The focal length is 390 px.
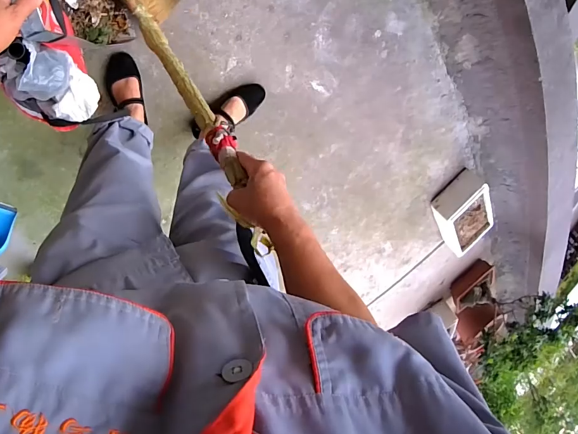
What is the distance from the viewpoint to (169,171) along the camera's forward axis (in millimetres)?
1101

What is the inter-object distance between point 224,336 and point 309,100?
1025mm

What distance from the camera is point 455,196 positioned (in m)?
1.616

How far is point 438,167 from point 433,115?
0.788 feet

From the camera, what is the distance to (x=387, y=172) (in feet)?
4.824

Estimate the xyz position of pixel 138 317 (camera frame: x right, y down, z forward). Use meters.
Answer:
(-0.082, 0.059, 0.206)

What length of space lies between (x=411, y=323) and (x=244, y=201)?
0.258 metres

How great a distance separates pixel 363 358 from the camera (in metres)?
0.234

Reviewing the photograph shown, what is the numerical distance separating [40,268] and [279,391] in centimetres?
36.1

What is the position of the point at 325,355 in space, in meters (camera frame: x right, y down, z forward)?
(0.027, 0.086, 0.234)

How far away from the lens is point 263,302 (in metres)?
0.282

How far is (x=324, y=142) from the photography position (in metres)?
1.268

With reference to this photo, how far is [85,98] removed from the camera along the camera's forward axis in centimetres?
55.7

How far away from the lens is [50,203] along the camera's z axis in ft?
3.376

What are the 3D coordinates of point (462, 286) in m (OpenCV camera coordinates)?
(1.155, 0.473, 2.335)

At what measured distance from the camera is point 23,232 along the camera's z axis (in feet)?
3.318
